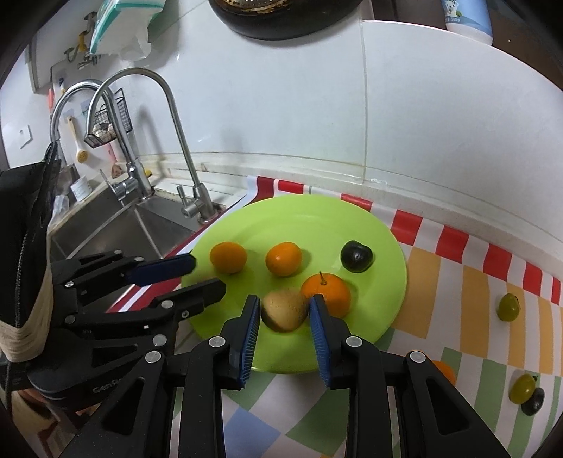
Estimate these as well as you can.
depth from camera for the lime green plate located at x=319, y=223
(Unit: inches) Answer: 9.9 inches
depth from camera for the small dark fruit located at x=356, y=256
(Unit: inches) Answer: 7.3 inches
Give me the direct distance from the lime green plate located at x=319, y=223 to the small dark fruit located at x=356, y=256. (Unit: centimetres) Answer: 7.9 centimetres
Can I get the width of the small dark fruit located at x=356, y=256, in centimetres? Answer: 3.0 centimetres
